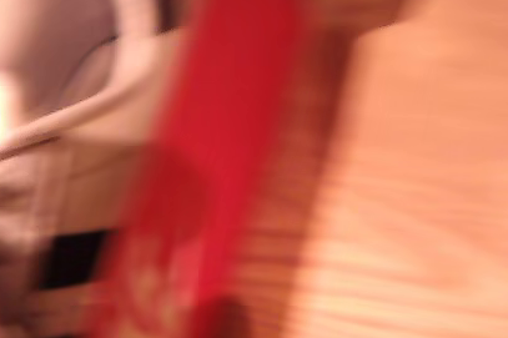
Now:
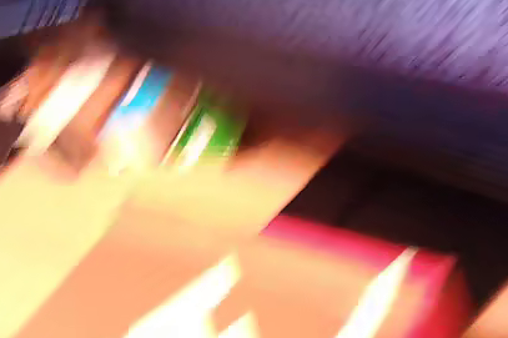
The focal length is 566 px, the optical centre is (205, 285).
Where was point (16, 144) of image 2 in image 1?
out of view
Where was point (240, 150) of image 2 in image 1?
out of view
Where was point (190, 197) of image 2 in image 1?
out of view
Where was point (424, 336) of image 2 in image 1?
out of view
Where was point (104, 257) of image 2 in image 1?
out of view
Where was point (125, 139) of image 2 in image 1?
out of view
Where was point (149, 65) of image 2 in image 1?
out of view
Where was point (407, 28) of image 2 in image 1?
out of view
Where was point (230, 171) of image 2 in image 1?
out of view
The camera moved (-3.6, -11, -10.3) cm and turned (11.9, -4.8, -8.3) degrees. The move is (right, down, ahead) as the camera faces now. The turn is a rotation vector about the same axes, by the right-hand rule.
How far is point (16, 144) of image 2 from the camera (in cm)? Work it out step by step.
Same point in image 1: out of view, so can't triangulate
Estimated depth ≈ 74.9 cm
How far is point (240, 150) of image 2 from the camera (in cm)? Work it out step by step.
Same point in image 1: out of view, so can't triangulate
Estimated depth ≈ 58.5 cm
